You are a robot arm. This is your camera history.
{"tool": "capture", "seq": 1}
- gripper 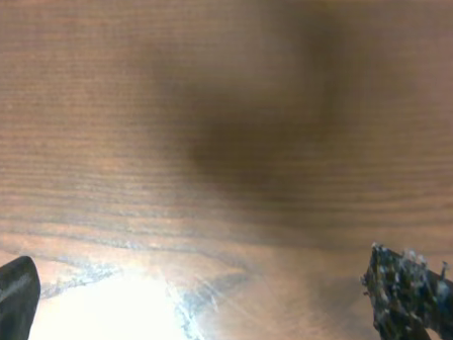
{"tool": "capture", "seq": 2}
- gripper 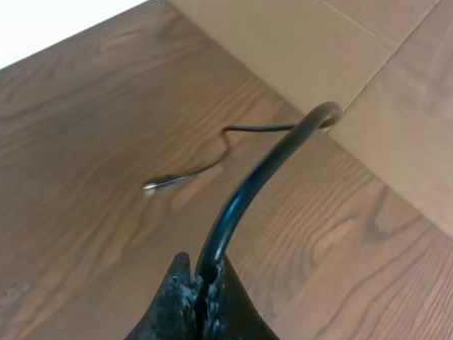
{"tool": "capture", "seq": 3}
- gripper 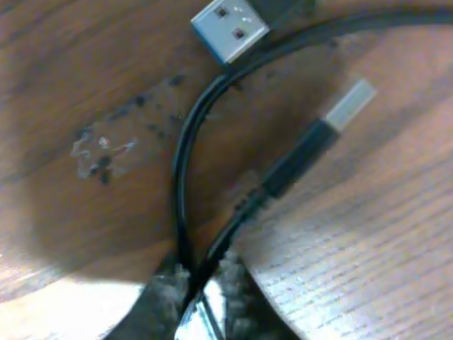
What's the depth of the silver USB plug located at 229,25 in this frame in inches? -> It's 3.2 in away.
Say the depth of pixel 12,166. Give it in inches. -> The depth is 3.3 in.
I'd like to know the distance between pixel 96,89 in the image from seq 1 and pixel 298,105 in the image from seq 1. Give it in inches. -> Roughly 5.2 in in a straight line.
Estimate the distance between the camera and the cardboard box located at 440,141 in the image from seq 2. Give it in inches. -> Depth: 17.5 in.
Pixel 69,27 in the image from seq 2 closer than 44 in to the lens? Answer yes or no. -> Yes
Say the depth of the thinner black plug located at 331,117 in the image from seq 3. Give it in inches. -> That's 3.7 in.
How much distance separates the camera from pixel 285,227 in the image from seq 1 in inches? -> Somewhere near 8.2 in.
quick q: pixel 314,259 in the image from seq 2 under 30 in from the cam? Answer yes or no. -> Yes
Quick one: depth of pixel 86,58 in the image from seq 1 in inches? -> About 8.3 in from the camera.
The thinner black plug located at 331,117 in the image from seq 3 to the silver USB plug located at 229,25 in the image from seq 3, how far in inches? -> They're about 1.5 in apart.
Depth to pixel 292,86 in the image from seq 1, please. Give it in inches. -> Roughly 8.7 in.
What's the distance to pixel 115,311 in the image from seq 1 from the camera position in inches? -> Pixel 115,311 in the image from seq 1 sits about 7.7 in away.
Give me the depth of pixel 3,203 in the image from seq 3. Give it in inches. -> Around 3.4 in.
